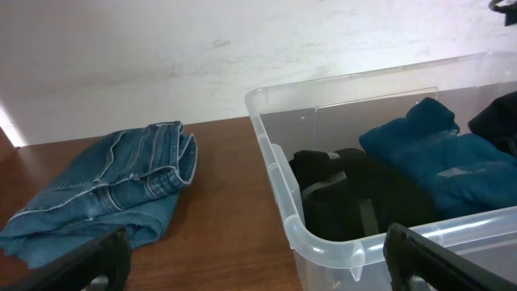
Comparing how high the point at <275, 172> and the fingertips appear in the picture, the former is higher.
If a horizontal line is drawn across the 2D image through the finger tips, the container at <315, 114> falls above it.
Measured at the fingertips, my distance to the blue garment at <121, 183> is 0.282 m.
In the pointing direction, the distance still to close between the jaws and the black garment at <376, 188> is 0.151 m.
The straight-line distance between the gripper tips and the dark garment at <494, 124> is 0.367 m.
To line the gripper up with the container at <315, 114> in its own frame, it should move 0.082 m right and 0.055 m down.
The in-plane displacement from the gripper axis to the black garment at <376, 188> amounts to 0.120 m right and 0.085 m down.
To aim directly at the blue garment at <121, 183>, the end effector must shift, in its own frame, down.
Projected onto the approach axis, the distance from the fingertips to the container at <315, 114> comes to 0.295 m.
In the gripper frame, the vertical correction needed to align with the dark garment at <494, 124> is 0.043 m down.
